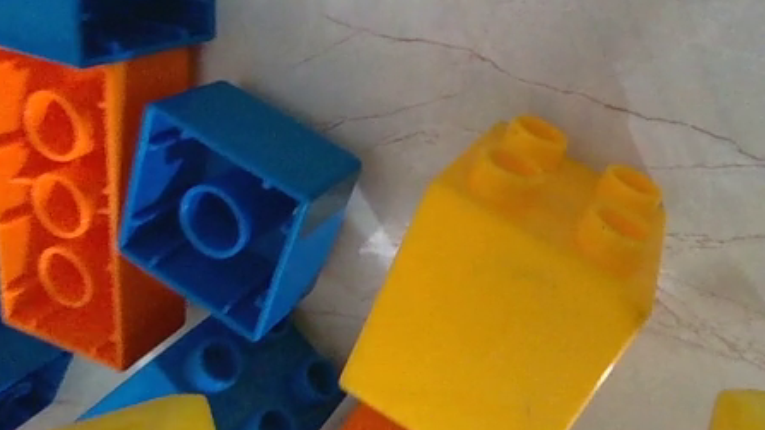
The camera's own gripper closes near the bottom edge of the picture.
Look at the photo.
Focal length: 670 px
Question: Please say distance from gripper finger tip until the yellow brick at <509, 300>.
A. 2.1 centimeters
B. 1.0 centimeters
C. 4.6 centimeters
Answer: A

